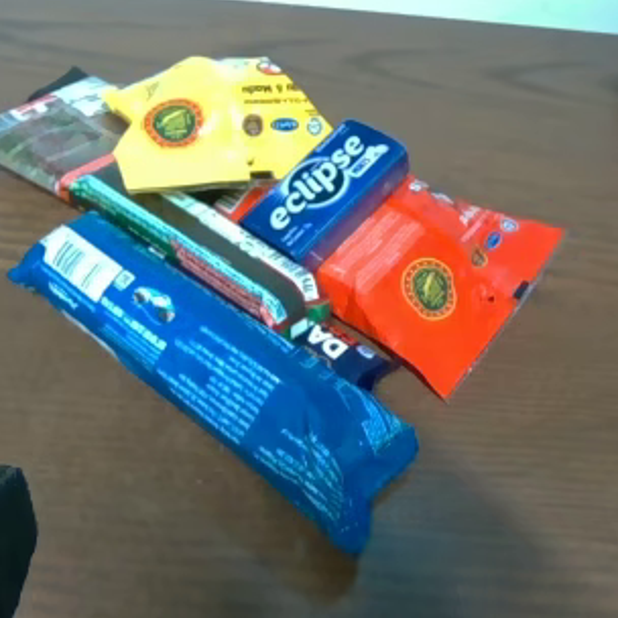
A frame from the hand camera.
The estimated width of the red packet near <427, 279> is 3.0 in.
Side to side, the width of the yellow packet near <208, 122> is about 3.8 in.
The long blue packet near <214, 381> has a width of 1.6 in.
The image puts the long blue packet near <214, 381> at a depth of 9.3 in.
